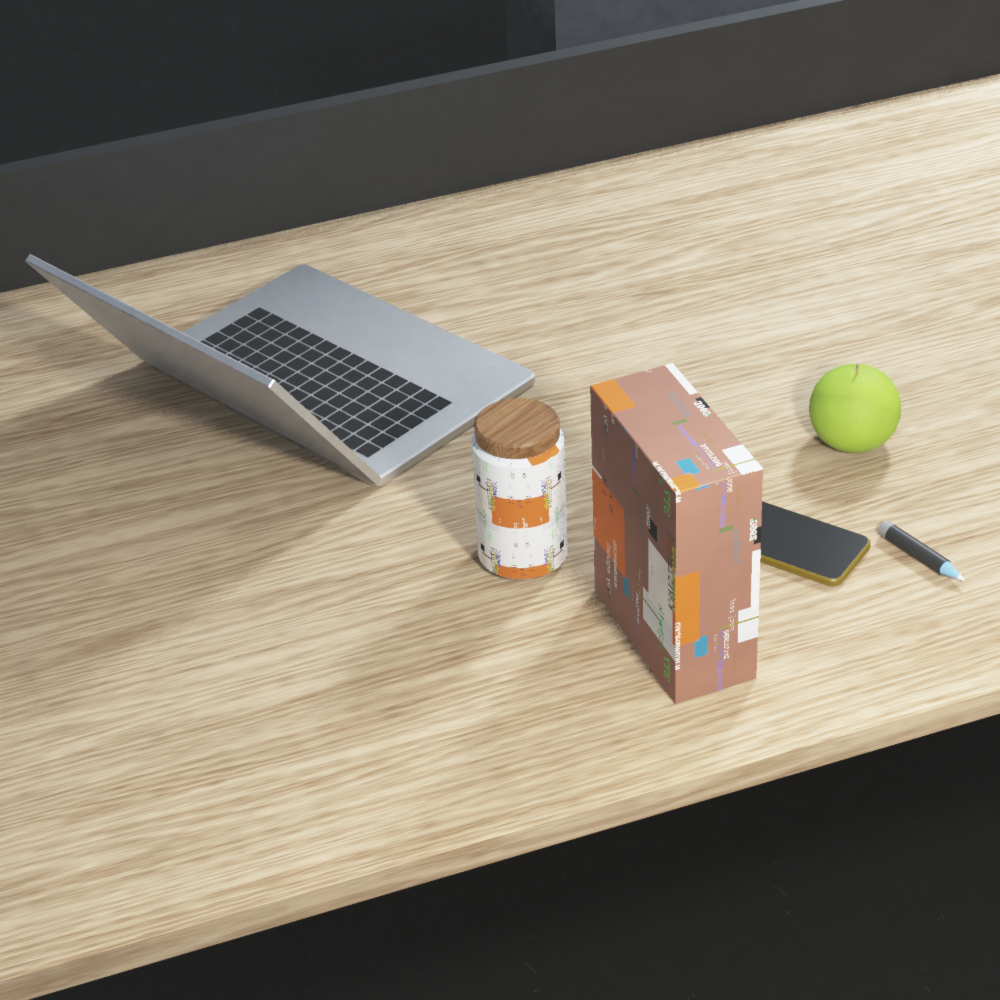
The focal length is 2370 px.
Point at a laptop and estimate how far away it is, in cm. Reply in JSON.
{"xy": [325, 362], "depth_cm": 227.6}
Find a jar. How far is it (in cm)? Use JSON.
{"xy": [519, 488], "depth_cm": 195.4}
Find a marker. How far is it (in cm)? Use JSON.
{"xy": [918, 550], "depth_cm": 201.0}
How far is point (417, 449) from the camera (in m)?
2.158
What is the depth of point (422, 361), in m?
2.272
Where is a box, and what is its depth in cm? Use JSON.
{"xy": [676, 531], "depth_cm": 178.2}
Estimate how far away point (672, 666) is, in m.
1.870
